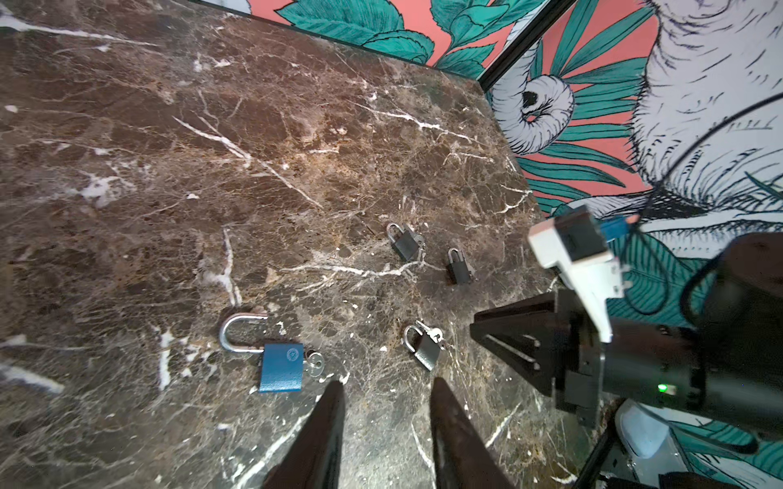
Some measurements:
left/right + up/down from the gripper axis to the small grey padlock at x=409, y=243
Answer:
The in-plane displacement from the gripper axis to the small grey padlock at x=409, y=243 amounts to 3.9 cm right and 8.6 cm down.
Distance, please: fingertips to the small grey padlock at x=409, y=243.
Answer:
The distance separating the small grey padlock at x=409, y=243 from the fingertips is 27.9 cm.
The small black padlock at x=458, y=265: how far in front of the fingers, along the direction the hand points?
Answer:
The approach depth from the fingertips to the small black padlock at x=458, y=265 is about 27.8 cm.
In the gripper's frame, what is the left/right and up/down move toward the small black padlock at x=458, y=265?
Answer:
In the tool frame, pointing the fingers straight at the small black padlock at x=458, y=265 calls for a shift of 11.4 cm right and 12.9 cm down.
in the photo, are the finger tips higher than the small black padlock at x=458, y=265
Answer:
No.
